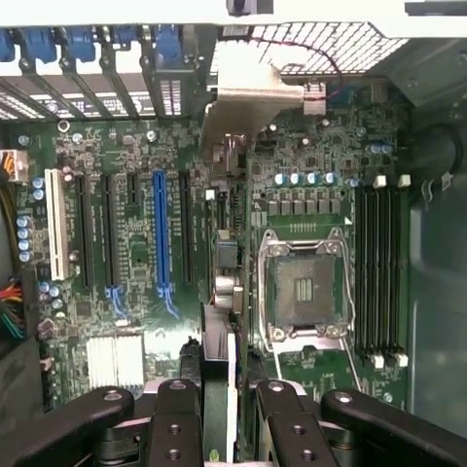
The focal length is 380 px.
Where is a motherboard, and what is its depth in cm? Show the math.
Position in the image: (145, 233)
Endpoints: (21, 250), (407, 246)
Size in pixels = sqrt((407 - 21)^2 + (250 - 246)^2) = 386 px
Real size: about 31.6 cm
Depth = focal length * real size / size in pixels = 380 * 31.6 / 386 = 31.1 cm
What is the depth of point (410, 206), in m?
0.317
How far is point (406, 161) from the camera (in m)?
0.315
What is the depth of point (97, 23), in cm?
15.3
